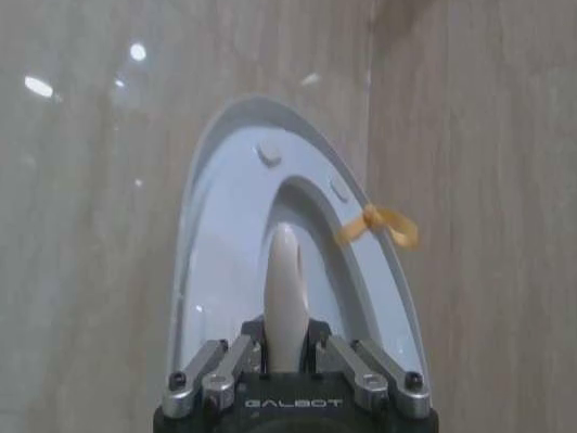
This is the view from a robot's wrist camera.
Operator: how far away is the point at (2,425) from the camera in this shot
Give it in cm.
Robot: 44.7
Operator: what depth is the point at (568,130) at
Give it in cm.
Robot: 71.0
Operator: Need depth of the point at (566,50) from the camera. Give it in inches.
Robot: 28.9
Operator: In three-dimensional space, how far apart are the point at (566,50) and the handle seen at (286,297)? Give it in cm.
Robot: 83.8
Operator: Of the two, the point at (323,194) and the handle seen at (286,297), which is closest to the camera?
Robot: handle seen at (286,297)
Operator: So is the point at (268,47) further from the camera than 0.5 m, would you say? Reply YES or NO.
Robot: YES.
